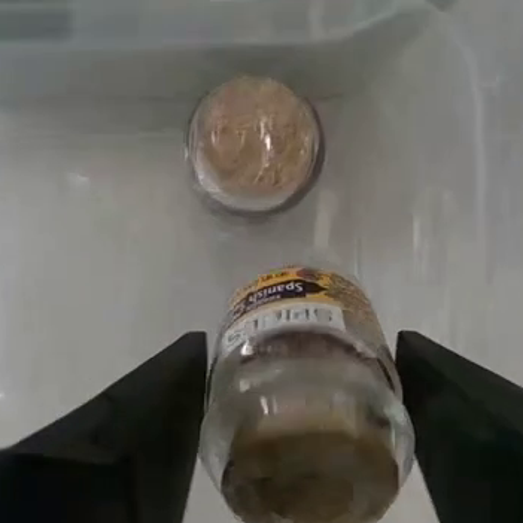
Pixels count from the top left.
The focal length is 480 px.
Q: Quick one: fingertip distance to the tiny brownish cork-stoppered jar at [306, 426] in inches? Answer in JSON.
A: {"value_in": 1.3}
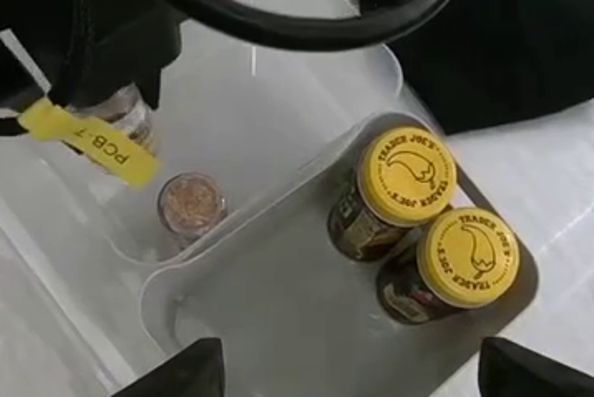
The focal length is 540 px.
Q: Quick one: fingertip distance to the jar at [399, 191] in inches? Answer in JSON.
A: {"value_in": 6.7}
